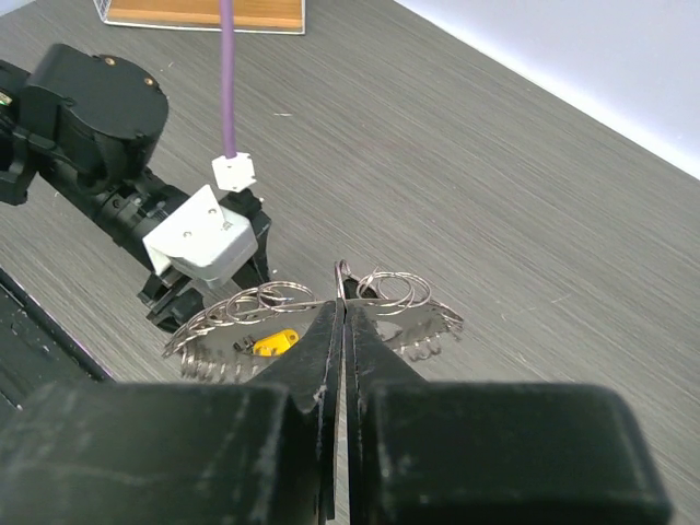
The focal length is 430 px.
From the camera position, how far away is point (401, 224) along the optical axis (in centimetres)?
53.2

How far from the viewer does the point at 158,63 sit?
611 millimetres

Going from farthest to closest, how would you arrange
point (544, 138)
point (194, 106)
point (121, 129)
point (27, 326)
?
point (544, 138) → point (194, 106) → point (27, 326) → point (121, 129)

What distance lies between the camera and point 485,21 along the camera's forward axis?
2.256 feet

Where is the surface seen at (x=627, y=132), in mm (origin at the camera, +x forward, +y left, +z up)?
(652, -425, 199)

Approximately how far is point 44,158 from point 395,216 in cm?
36.4

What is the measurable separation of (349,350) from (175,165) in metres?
0.507

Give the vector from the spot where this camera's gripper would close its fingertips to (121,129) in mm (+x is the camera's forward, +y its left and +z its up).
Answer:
(96, 130, 94)

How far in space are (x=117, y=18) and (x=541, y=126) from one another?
2.153 ft

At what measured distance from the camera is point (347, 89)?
62.7 centimetres

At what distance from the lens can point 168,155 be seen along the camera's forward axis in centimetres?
54.1

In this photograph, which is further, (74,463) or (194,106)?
(194,106)

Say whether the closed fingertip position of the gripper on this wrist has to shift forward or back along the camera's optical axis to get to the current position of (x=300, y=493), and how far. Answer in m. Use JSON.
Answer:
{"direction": "back", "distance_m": 0.089}

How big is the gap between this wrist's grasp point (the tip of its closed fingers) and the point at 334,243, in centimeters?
36.2

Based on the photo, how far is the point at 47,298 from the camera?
44.6cm

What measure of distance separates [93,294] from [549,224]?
55.1cm

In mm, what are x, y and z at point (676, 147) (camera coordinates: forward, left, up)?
(635, -487, 172)

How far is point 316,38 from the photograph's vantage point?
0.671 m

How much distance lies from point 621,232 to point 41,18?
88.5cm

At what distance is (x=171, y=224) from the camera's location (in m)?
0.244

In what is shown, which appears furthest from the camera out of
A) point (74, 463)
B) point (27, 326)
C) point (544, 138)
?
point (544, 138)

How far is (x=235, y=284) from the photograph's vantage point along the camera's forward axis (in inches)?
17.42

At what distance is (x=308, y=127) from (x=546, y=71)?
0.399 meters

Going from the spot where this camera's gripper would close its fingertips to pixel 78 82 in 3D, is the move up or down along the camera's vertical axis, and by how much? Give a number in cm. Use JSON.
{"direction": "up", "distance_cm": 12.0}

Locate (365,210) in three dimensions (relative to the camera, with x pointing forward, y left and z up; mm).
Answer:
(535, -18, 64)

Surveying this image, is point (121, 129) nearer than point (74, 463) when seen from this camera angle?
No

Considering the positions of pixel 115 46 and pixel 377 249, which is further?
pixel 115 46
